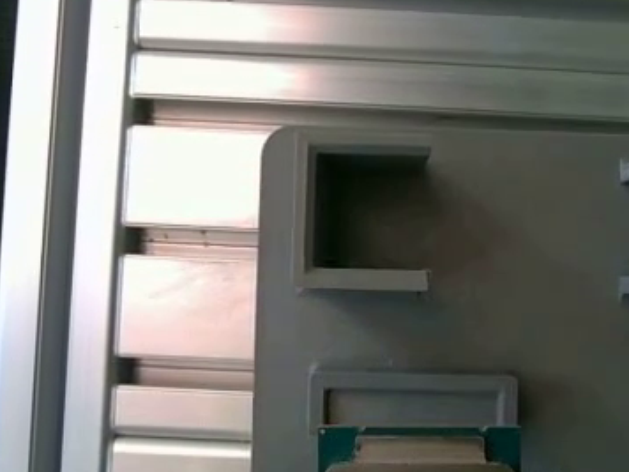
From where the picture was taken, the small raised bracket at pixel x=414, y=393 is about 19.4 centimetres away.
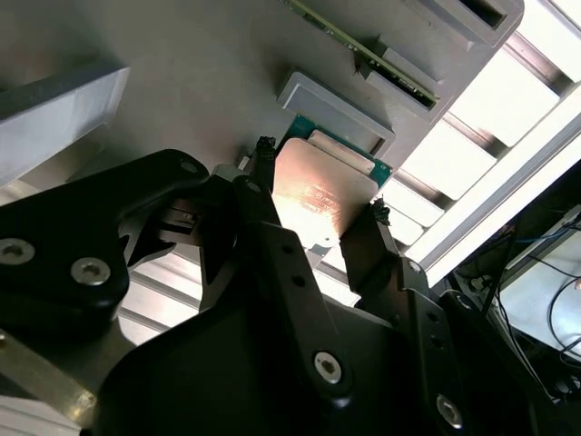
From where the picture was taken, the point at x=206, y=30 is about 16.0 centimetres away.
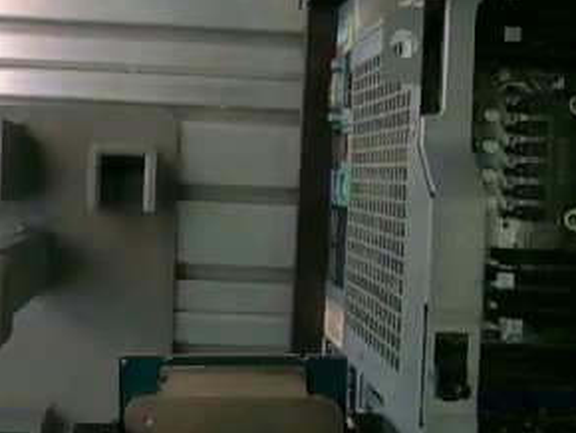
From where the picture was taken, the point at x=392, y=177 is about 28.2 centimetres away.
